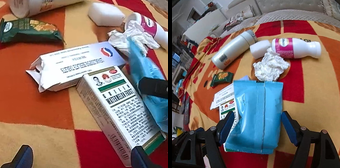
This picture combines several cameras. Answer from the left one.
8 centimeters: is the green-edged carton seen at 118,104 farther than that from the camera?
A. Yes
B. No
A
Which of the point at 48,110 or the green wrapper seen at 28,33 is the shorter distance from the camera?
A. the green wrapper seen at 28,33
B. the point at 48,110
B
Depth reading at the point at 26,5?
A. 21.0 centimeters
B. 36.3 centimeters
A
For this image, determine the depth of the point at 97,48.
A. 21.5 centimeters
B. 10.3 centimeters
A
